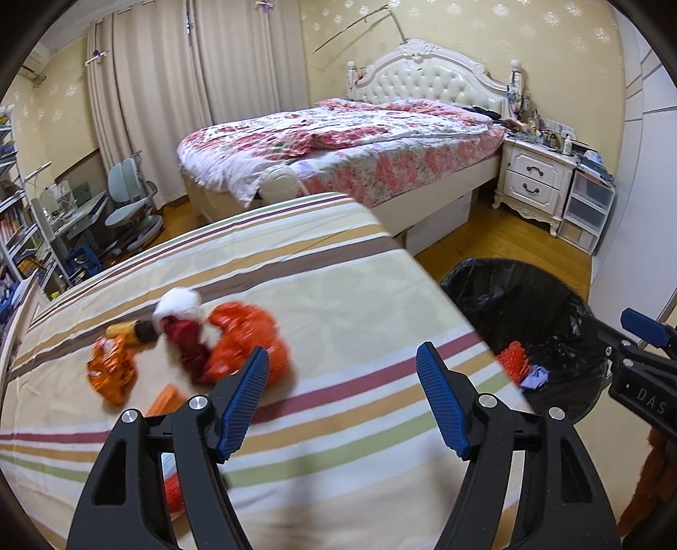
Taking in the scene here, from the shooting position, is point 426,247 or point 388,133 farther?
point 426,247

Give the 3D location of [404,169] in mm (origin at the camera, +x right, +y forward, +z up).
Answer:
(217, 826, 400)

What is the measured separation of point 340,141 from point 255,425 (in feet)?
2.55

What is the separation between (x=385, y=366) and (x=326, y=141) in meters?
0.69

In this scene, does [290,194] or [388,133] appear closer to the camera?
[290,194]

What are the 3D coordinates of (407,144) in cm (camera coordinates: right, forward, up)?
(23.1, 79.7, 49.3)

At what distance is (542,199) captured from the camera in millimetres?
1252

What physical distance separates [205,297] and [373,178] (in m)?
0.66

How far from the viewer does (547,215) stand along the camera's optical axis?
1.29 meters

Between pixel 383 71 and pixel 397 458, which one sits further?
pixel 383 71

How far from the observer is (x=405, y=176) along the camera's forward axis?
33.37 inches

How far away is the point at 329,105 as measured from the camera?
200.6cm

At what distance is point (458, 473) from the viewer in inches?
4.28

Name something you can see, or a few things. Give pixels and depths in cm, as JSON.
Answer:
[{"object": "orange bag", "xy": [250, 334], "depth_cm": 15.1}, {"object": "striped cover", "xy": [360, 305], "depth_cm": 21.6}]

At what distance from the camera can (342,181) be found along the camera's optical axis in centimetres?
68.2

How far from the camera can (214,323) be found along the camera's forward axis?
16.3cm

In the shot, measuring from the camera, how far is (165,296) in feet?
0.64

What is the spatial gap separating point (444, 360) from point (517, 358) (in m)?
0.24
